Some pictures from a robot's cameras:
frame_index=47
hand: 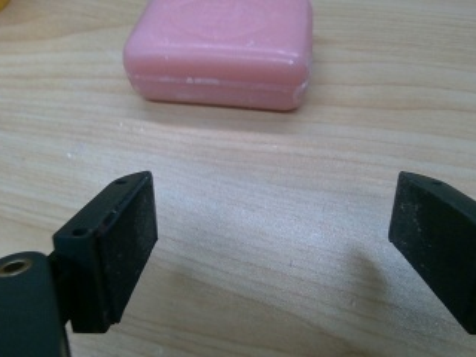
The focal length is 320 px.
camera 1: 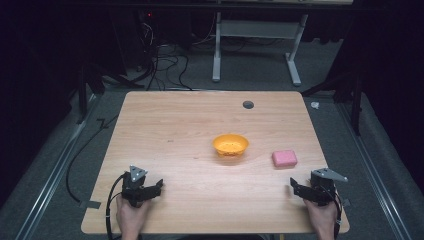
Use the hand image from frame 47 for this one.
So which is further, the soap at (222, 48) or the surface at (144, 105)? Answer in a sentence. Of the two, the soap at (222, 48) and the surface at (144, 105), the farther is the surface at (144, 105).
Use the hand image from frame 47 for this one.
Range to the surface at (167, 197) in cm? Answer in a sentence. As far as I can tell, the surface at (167, 197) is 12.8 cm from the camera.
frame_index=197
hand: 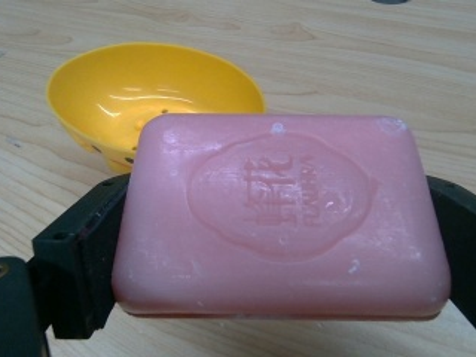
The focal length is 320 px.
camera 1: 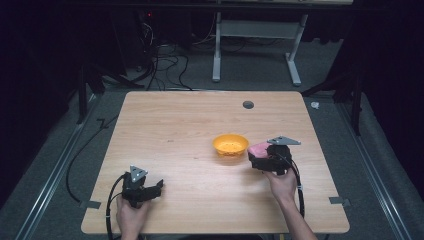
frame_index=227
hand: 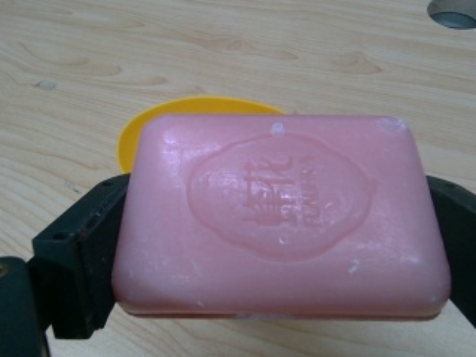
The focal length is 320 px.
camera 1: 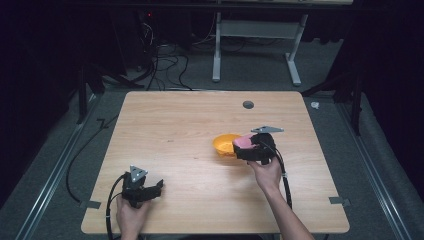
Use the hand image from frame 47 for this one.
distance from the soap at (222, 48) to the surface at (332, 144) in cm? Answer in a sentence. In the real scene, the soap at (222, 48) and the surface at (332, 144) are separated by 6.0 cm, point to point.
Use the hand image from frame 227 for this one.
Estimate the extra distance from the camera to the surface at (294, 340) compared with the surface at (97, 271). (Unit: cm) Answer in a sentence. The front-to-back separation from the surface at (97, 271) back to the surface at (294, 340) is 9.4 cm.
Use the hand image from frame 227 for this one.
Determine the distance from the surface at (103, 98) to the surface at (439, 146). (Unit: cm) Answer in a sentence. The vector from the surface at (103, 98) to the surface at (439, 146) has a length of 25.9 cm.
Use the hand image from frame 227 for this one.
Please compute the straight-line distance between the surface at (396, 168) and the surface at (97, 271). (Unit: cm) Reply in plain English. Straight-line distance, the surface at (396, 168) to the surface at (97, 271): 7.3 cm.
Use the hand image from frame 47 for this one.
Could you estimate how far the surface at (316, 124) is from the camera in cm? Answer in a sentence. The surface at (316, 124) sits 14.3 cm from the camera.
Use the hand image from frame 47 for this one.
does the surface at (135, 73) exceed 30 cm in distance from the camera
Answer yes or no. no
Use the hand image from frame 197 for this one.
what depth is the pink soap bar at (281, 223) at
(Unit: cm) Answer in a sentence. The distance from the camera to the pink soap bar at (281, 223) is 7.2 cm.
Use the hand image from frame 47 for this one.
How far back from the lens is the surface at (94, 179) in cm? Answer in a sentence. As far as I can tell, the surface at (94, 179) is 13.3 cm from the camera.
